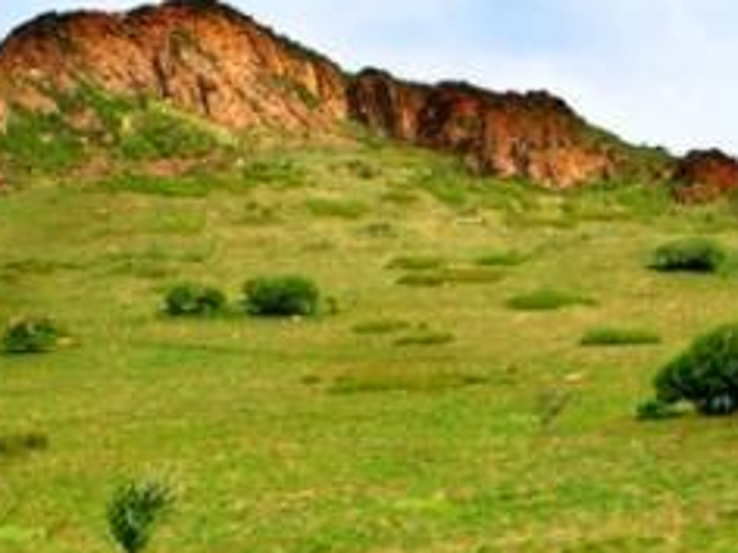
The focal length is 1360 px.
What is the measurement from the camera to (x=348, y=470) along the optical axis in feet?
161

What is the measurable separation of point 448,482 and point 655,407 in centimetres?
1524

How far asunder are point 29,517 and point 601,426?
863 inches

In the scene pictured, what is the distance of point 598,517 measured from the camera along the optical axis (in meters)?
36.6

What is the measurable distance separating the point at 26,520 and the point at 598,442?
2002cm

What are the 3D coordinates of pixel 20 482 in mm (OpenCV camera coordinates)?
(-12137, 7401, 51479)

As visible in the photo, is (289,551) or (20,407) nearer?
(289,551)

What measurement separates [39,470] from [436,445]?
1464 centimetres

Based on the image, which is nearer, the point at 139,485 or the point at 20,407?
the point at 139,485

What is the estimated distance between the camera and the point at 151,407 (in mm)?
68140

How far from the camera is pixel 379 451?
52154 millimetres

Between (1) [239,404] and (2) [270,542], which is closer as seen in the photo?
(2) [270,542]

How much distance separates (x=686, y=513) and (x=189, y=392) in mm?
41147

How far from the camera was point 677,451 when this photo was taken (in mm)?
47326

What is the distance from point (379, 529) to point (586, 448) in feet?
44.6

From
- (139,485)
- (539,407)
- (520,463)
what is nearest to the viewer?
(139,485)

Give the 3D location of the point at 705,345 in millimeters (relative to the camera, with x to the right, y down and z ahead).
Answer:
(14570, 3004, 57535)

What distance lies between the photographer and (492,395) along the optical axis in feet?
215

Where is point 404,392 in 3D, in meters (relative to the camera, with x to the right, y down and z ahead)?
(1.95, 5.79, 68.48)

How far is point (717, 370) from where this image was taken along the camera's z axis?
184 feet

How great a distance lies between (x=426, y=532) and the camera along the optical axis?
3720 cm

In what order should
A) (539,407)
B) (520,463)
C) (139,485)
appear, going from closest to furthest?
(139,485) → (520,463) → (539,407)

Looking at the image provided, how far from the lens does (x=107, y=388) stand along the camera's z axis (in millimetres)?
74934
